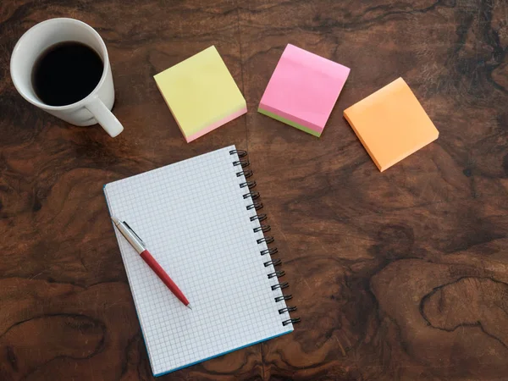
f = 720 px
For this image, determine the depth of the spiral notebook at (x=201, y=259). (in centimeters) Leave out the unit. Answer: 74.5
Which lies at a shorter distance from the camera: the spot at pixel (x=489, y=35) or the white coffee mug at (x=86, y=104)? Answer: white coffee mug at (x=86, y=104)
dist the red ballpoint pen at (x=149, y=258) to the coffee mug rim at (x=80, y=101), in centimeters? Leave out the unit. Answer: 16.9
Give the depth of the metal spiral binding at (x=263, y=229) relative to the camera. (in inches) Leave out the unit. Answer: 29.8
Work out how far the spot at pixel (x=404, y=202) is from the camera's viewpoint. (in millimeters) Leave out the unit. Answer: 767
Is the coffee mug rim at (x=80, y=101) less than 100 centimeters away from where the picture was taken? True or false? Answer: true
